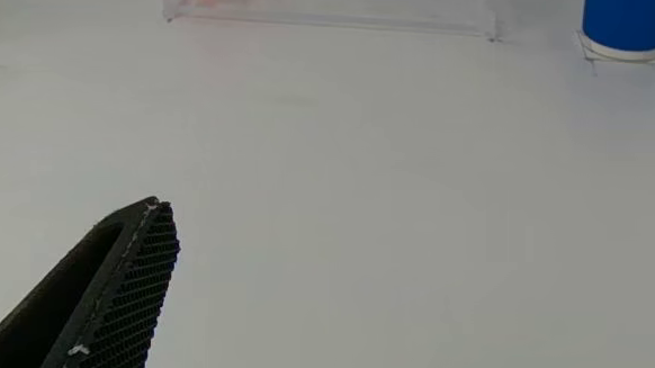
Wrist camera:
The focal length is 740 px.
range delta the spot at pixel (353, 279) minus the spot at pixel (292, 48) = -19 centimetres
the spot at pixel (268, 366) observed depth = 28 centimetres
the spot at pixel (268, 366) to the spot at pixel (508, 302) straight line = 10 centimetres
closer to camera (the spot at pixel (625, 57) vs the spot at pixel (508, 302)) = the spot at pixel (508, 302)
